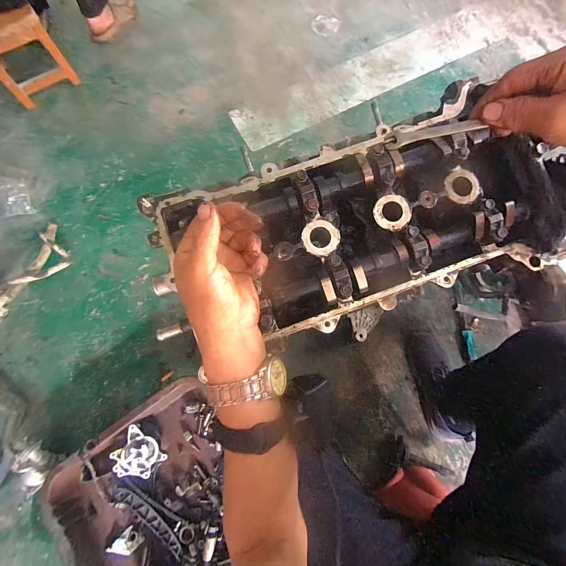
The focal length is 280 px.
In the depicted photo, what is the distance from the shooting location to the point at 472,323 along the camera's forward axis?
0.783 m

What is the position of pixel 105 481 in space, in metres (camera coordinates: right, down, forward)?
(-0.420, 0.472, 0.659)

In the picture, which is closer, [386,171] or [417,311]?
[386,171]

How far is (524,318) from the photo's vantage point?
78.2cm

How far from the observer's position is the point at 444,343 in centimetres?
78.3

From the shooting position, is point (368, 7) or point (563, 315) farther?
point (368, 7)

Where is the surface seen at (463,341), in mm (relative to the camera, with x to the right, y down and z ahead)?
(504, 164, 778)

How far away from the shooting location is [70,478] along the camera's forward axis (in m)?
0.666

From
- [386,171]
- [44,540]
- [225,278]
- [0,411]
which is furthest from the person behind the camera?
[0,411]

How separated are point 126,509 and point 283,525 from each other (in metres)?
0.607

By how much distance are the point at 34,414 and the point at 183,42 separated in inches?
58.70

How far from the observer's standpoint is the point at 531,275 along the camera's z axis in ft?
2.400

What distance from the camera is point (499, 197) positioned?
305 millimetres

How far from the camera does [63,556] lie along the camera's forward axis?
0.615 metres

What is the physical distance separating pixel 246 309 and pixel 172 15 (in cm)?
154.3

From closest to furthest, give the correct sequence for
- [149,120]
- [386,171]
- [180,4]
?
[386,171]
[149,120]
[180,4]

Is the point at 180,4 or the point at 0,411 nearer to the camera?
the point at 0,411

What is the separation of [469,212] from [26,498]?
3.495 ft

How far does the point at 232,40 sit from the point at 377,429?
1648mm

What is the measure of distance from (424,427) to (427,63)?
1285 mm

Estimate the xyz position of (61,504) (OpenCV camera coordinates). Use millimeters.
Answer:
(-516, 516, 649)

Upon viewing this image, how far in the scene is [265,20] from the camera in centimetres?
125.6

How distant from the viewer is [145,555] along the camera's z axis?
60.4 centimetres
